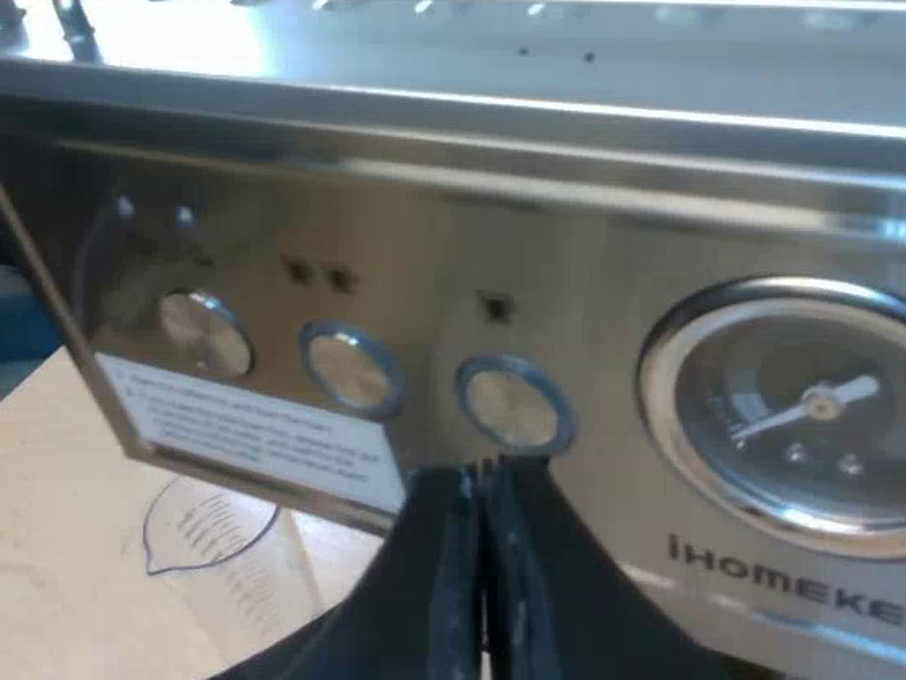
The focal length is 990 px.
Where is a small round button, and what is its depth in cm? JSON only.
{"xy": [352, 366], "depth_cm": 16.2}
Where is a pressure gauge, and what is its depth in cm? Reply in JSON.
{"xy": [814, 402], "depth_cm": 12.8}
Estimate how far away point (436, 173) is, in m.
0.128
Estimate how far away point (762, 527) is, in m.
0.141
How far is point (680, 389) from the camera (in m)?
0.133
